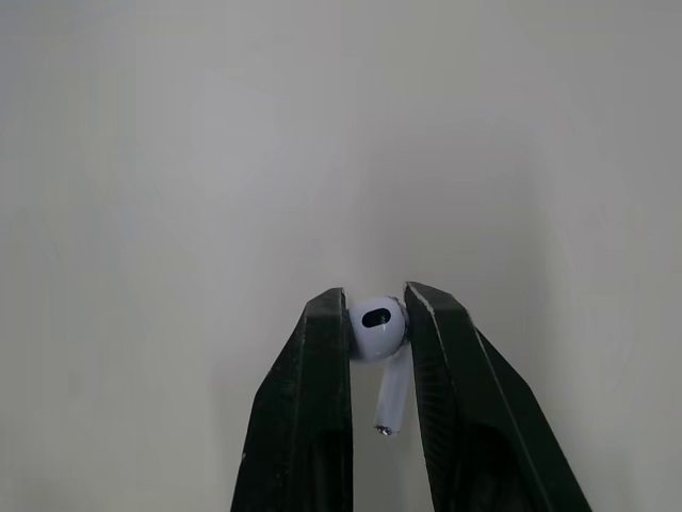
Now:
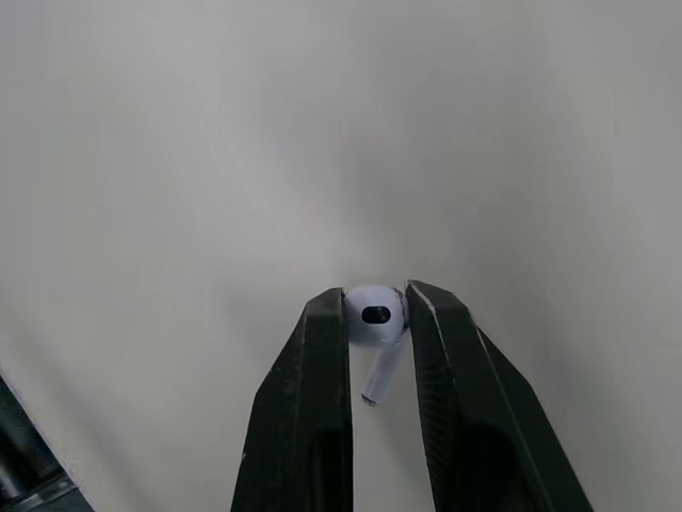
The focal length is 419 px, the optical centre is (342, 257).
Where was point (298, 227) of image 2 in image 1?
hidden
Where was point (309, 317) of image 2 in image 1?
on the gripper
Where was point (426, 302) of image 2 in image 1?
on the gripper
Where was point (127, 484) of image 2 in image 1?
out of view
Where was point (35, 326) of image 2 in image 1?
out of view
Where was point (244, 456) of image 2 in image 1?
on the gripper
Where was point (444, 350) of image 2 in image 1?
on the gripper
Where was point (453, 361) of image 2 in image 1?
on the gripper
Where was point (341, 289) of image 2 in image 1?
on the gripper
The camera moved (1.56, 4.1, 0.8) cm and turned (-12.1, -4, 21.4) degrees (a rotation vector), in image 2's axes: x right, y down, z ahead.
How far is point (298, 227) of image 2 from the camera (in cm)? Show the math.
Match in image 1: hidden, so can't triangulate
Depth by eye ≈ 11.1 cm
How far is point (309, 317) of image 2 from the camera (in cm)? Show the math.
Match in image 1: it moves with the camera, so can't triangulate
Depth by eye ≈ 8.0 cm
